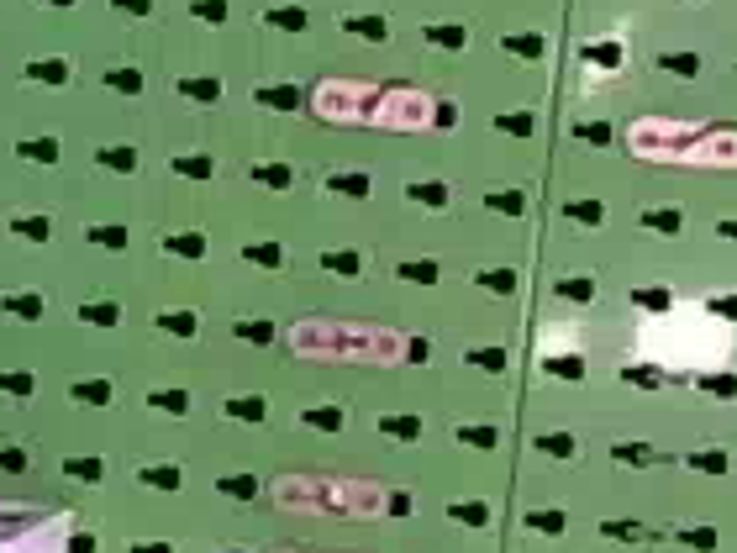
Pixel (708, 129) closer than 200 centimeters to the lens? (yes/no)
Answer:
yes
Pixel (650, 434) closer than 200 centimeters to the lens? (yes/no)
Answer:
yes
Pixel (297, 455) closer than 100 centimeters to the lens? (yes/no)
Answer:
yes
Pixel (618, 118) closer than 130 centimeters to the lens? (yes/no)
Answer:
yes
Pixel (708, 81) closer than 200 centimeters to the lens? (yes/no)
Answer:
yes
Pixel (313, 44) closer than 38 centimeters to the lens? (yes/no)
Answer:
no
